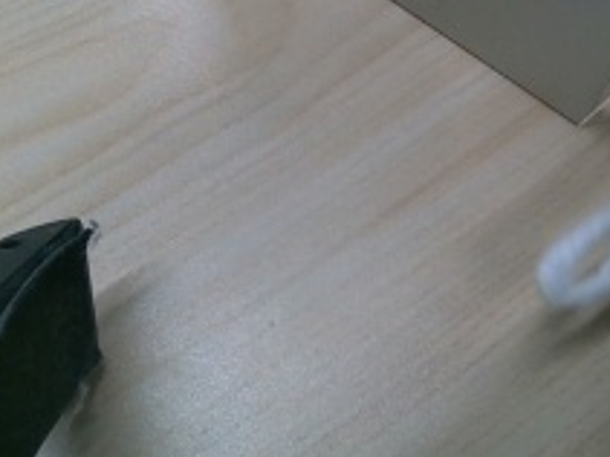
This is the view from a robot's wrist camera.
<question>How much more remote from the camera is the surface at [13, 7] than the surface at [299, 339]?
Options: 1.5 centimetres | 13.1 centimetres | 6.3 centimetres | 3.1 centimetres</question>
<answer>3.1 centimetres</answer>
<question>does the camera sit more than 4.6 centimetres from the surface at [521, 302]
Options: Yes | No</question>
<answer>Yes</answer>
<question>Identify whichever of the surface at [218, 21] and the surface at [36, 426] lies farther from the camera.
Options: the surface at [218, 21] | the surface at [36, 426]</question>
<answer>the surface at [218, 21]</answer>
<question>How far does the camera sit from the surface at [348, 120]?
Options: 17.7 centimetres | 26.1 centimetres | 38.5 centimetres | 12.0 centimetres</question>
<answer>12.0 centimetres</answer>
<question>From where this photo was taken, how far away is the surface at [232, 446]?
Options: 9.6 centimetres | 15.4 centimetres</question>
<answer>9.6 centimetres</answer>
